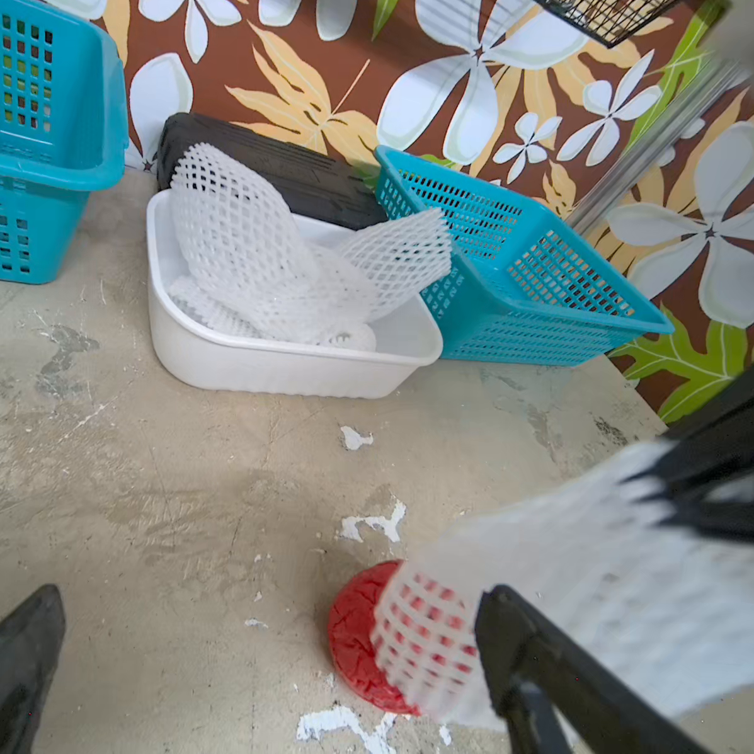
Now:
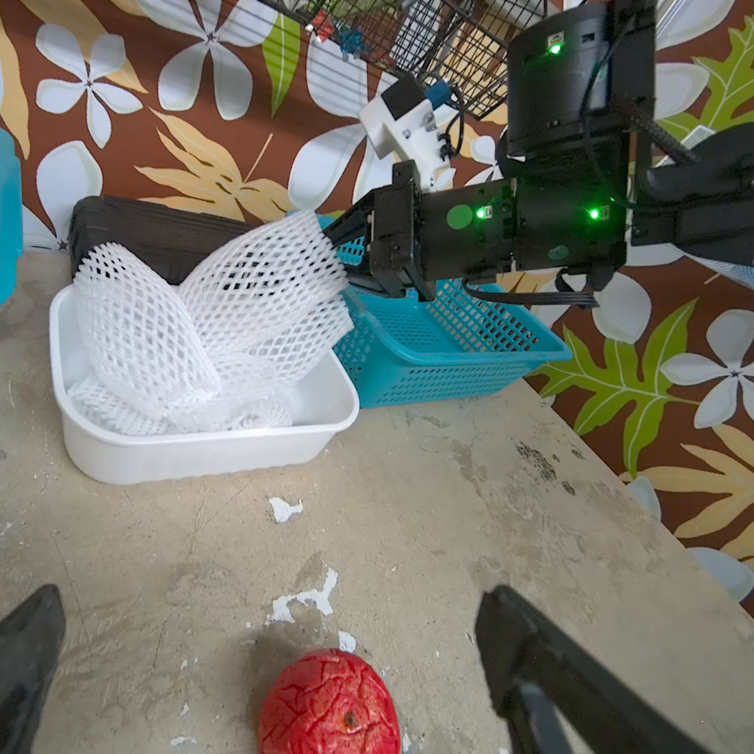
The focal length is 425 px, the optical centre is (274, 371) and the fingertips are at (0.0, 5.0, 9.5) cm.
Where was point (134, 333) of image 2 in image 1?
[238, 226]
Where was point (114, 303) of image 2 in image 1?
[216, 196]
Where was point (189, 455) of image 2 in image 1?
[270, 368]
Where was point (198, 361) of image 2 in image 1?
[300, 264]
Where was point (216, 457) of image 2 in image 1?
[294, 376]
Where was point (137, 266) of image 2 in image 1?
[237, 166]
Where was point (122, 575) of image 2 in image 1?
[202, 469]
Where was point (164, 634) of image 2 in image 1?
[239, 527]
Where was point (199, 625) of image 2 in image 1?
[272, 526]
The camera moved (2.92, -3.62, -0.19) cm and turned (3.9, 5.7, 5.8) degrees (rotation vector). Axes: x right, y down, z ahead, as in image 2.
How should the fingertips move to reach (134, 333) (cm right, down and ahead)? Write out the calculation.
Match in image 1: (238, 226)
Lens distortion: small, but non-square pixels can throw off triangulation
Depth ≈ 29.3 cm
Right of the camera = (x - centre x) × depth / focal length = (134 - 274) × 29.3 / 425 = -9.7 cm
Down from the camera = (y - centre y) × depth / focal length = (333 - 371) × 29.3 / 425 = -2.6 cm
From the fingertips = (right, down, depth) - fingertips = (-9.7, -2.6, 29.3) - (0.0, 5.0, 9.5) = (-9.7, -7.6, 19.8) cm
Between the fingers? no
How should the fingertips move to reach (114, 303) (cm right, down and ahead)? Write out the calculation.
Match in image 1: (216, 196)
Lens distortion: small, but non-square pixels can throw off triangulation
Depth ≈ 29.8 cm
Right of the camera ≈ -11.2 cm
Down from the camera ≈ -4.5 cm
From the fingertips = (right, down, depth) - fingertips = (-11.2, -4.5, 29.8) - (0.0, 5.0, 9.5) = (-11.2, -9.5, 20.3) cm
Between the fingers? no
